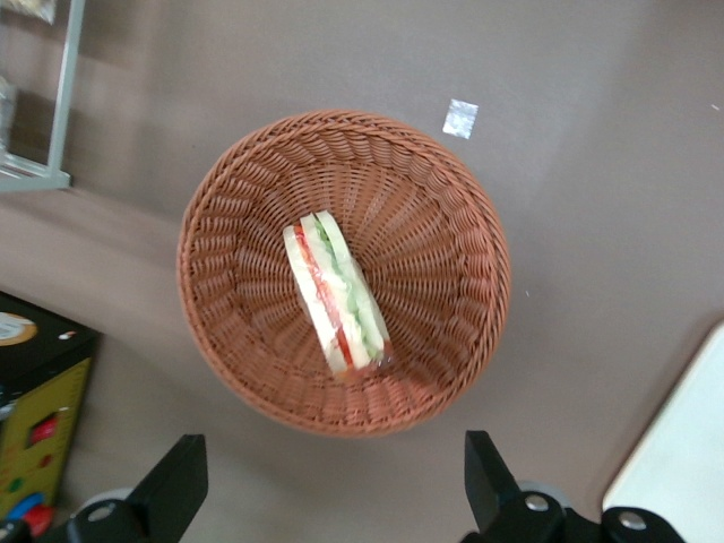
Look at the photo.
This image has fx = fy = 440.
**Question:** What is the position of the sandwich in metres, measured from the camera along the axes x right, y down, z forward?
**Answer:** (-0.023, 0.015, 0.351)

